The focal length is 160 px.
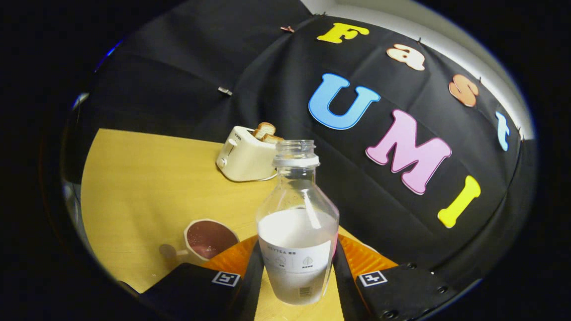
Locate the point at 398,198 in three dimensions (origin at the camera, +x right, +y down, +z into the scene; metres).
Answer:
(0.480, 0.180, 0.558)

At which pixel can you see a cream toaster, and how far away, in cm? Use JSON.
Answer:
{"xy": [245, 156], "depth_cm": 47.1}

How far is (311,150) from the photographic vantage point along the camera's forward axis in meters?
0.107

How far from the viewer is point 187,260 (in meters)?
0.134

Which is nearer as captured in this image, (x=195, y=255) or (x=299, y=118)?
(x=195, y=255)

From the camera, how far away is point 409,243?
0.494 meters

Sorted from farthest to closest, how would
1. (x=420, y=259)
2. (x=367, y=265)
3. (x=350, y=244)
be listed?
1. (x=420, y=259)
2. (x=350, y=244)
3. (x=367, y=265)

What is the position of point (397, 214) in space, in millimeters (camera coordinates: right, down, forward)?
(482, 269, 551)

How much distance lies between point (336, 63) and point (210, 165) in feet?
2.850

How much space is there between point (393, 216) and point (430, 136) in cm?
44.9

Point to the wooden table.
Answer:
(148,182)

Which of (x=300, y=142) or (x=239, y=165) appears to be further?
(x=239, y=165)

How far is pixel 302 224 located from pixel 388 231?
721 mm

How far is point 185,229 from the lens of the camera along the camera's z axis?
5.77 inches

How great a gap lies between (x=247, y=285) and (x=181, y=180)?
1.389 ft

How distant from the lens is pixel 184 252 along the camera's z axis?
0.425 feet

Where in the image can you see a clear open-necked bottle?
(297, 232)

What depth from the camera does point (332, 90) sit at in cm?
74.3

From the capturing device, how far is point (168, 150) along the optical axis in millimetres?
507

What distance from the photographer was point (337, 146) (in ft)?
2.341

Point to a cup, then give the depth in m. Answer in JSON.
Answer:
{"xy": [207, 239], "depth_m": 0.188}
